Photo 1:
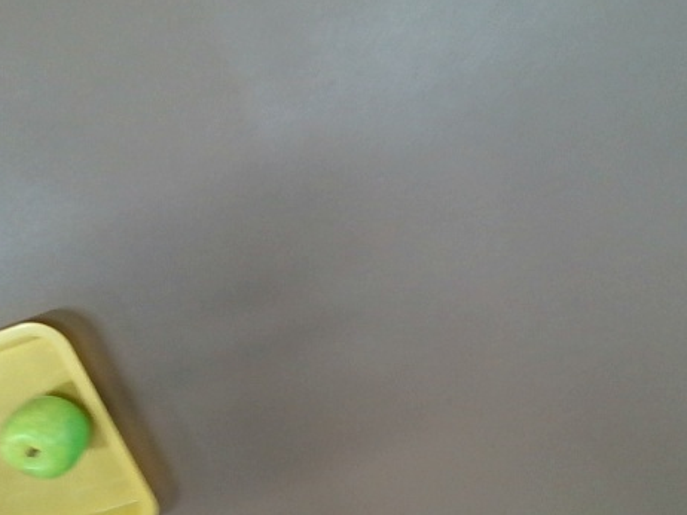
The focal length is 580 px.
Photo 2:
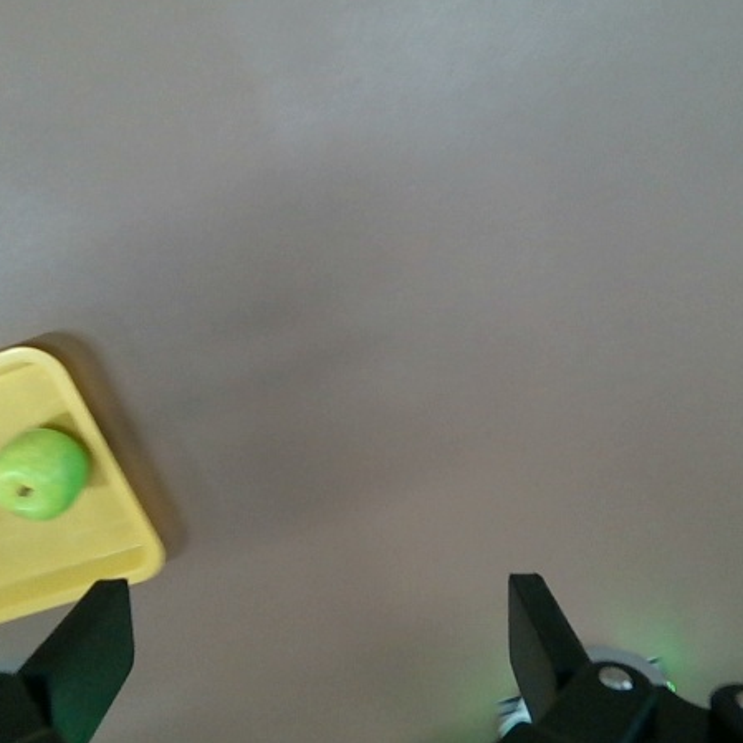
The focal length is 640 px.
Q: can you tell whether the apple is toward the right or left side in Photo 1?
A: left
